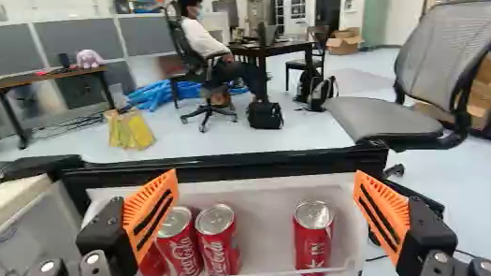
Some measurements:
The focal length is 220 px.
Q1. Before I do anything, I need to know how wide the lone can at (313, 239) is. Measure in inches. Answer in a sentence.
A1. The span of the lone can at (313, 239) from edge to edge is 1.9 inches.

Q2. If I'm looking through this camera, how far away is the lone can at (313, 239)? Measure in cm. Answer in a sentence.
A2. The estimated depth of the lone can at (313, 239) from the camera is 29.5 centimetres.

